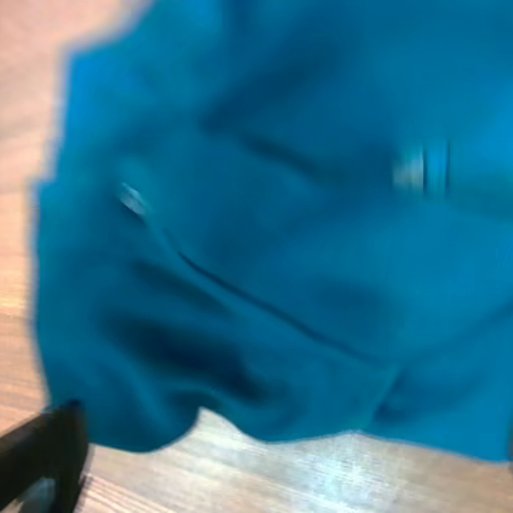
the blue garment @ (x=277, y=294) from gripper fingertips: 14.1cm
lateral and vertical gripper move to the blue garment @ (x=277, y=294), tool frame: left: 1.7cm, down: 4.4cm
